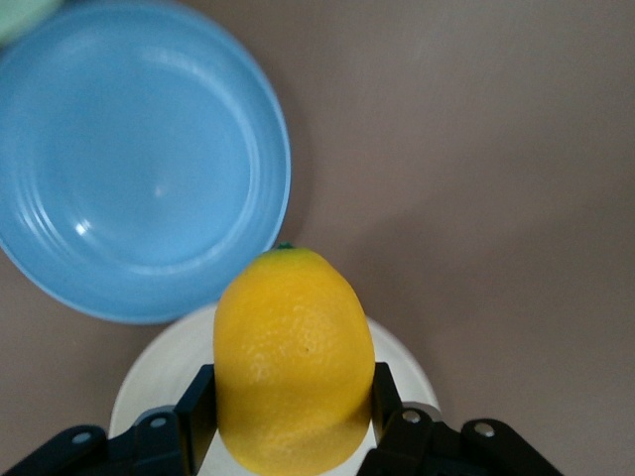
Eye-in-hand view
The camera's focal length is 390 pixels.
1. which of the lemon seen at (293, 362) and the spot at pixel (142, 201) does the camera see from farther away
The spot at pixel (142, 201)
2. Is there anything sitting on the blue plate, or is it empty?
The blue plate is empty.
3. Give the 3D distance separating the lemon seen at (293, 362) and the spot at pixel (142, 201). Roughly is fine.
7 inches
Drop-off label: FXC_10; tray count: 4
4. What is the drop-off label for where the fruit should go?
The drop-off label is FXC_10.
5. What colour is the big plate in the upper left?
Light blue
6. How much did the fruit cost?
Can't tell from the photo
